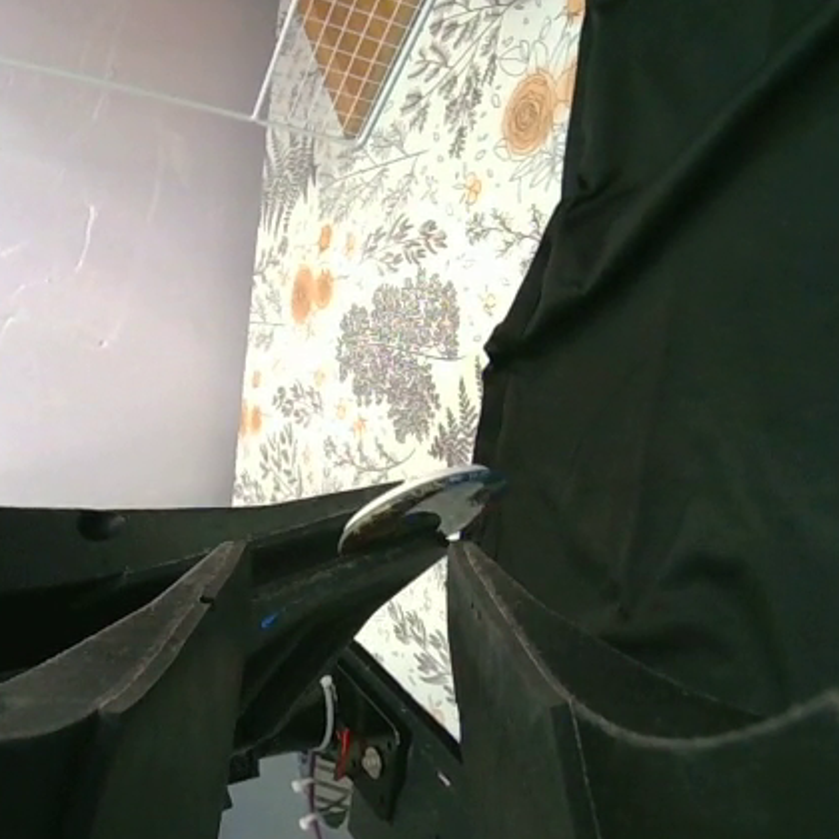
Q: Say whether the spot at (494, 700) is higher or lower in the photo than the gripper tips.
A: Lower.
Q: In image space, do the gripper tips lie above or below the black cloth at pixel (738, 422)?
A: Below.
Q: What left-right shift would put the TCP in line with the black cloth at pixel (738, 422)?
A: Right by 140 mm.
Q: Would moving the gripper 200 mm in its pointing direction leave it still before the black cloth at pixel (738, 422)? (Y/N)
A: N.
